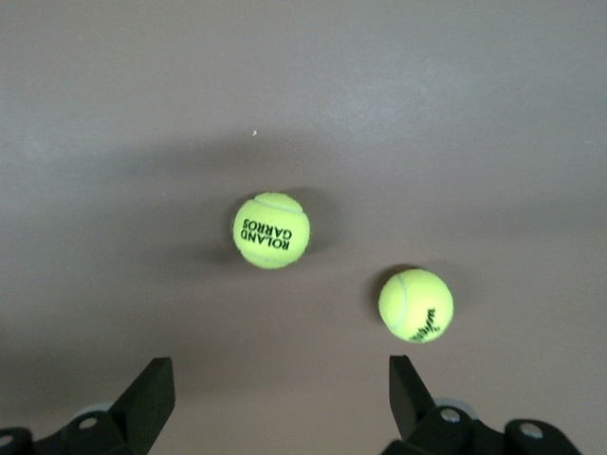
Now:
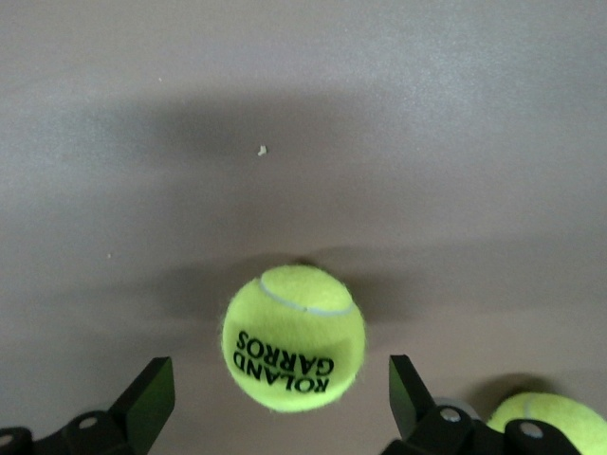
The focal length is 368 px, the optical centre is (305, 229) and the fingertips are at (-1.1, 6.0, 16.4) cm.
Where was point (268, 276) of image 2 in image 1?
[258, 196]
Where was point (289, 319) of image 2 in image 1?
[269, 210]
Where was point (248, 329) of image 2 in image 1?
[249, 217]
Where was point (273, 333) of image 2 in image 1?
[261, 217]
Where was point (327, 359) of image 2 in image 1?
[288, 230]
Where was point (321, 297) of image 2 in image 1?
[286, 203]
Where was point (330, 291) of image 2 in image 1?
[290, 201]
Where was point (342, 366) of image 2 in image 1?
[297, 237]
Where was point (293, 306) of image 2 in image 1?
[271, 205]
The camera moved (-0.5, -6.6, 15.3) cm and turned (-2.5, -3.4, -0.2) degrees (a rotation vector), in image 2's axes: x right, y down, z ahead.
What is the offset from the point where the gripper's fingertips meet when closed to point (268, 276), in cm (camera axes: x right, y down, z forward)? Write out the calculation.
Match in image 1: (258, 196)
Lens distortion: small
With the camera's turn undone = (258, 196) rotated by (2.5, 3.4, 0.2) degrees = (280, 180)
Disparity in y = 180 - 276 = -96 px
Pixels from centre = 180 - 229 = -49 px
Depth = (focal length * move down - pixels from centre * move ahead) / disparity = (368 * (-6.6) - (-49) * 15.3) / (-96) = (-2428.8 - (-749.7)) / (-96) = -1679.1 / (-96) = 17.5 cm
Right of the camera = (x - centre x) * depth / focal length = (268 - 305) * 17.5 / 368 = -1.8 cm
Down from the camera = (y - centre y) * depth / focal length = (276 - 229) * 17.5 / 368 = 2.2 cm
Offset = (right, down, depth) - fingertips = (-1.8, 2.2, 17.5) - (-1.1, 6.0, 16.4) = (-0.7, -3.8, 1.1) cm
Between the fingers? no
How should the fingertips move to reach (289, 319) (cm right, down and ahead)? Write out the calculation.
Match in image 1: (269, 210)
Lens distortion: small
With the camera's turn undone = (269, 210) rotated by (2.5, 3.4, 0.2) degrees = (291, 194)
Disparity in y = 194 - 319 = -125 px
Pixels from centre = 194 - 229 = -35 px
Depth = (focal length * move down - pixels from centre * move ahead) / disparity = (368 * (-6.6) - (-35) * 15.3) / (-125) = (-2428.8 - (-535.5)) / (-125) = -1893.3 / (-125) = 15.1 cm
Right of the camera = (x - centre x) * depth / focal length = (289 - 305) * 15.1 / 368 = -0.7 cm
Down from the camera = (y - centre y) * depth / focal length = (319 - 229) * 15.1 / 368 = 3.7 cm
Offset = (right, down, depth) - fingertips = (-0.7, 3.7, 15.1) - (-1.1, 6.0, 16.4) = (0.4, -2.3, -1.3) cm
Between the fingers? no
